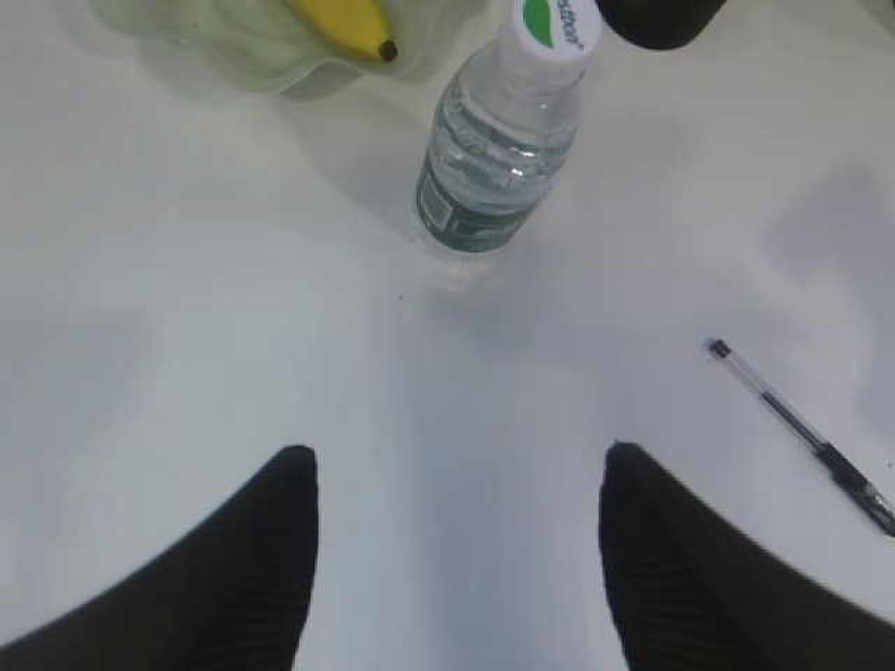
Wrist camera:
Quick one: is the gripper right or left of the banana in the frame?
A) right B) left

A

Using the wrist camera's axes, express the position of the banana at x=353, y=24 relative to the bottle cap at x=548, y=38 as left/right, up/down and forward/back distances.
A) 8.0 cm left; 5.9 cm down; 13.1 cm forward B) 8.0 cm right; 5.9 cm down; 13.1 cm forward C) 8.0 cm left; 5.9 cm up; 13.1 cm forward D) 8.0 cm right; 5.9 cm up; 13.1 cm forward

C

